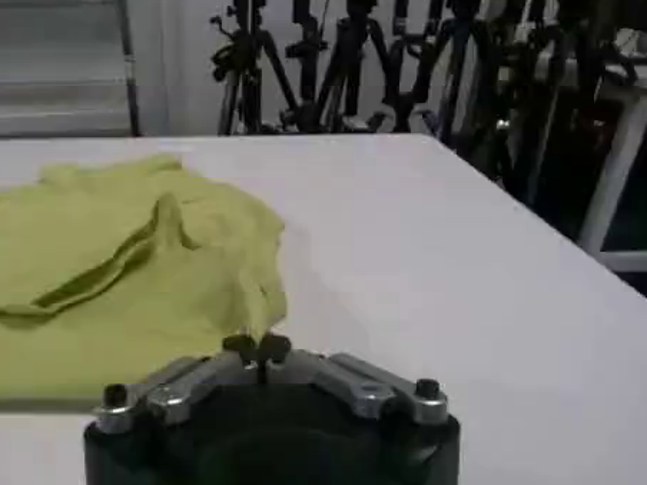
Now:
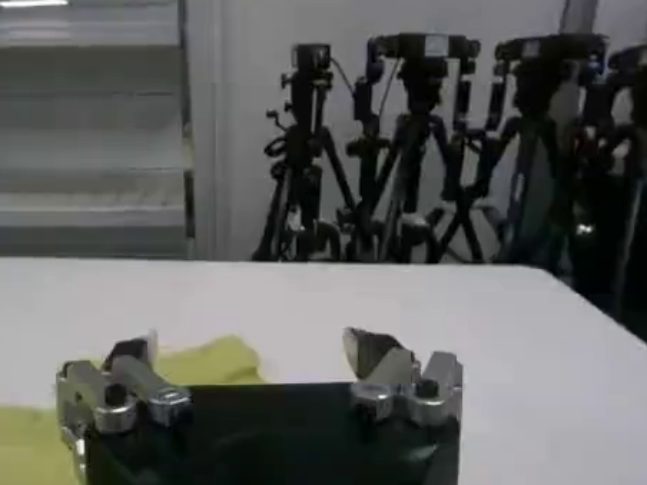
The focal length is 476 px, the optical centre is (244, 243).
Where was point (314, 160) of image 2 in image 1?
[256, 63]
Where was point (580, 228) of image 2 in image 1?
[499, 123]
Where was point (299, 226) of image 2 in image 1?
[244, 128]
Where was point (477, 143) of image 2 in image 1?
[416, 49]
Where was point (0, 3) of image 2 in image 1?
out of view
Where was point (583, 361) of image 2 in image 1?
[428, 190]
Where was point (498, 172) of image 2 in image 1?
[435, 76]
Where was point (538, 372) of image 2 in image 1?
[389, 197]
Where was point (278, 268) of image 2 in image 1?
[197, 140]
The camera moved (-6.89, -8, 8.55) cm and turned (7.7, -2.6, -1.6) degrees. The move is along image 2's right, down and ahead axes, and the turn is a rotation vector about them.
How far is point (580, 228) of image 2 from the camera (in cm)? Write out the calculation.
Same point in image 1: (499, 123)
Lens distortion: small
Without the rotation = (499, 123) rotated by (-7.7, 2.6, 1.6) degrees = (523, 194)
Shift in x = 523 − 580 = -57 px
Pixels from centre = 523 − 244 = 279 px
Depth = (focal length × move right − pixels from centre × move ahead) ÷ shift = (476 × (-6.89) − 279 × 8.55) ÷ (-57) = (-3279.64 − 2385.45) ÷ (-57) = -5665.09 ÷ (-57) = 99.4 cm
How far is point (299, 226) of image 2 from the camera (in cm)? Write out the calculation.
Same point in image 1: (244, 128)
Lens distortion: small
Without the rotation = (244, 128) rotated by (-7.7, 2.6, 1.6) degrees = (268, 194)
Shift in y = 194 − 226 = -32 px
Pixels from centre = 194 − 243 = -49 px
Depth = (focal length × move down − pixels from centre × move ahead) ÷ shift = (476 × (-8) − (-49) × 8.55) ÷ (-32) = (-3808 − (-418.95)) ÷ (-32) = -3389.05 ÷ (-32) = 105.9 cm
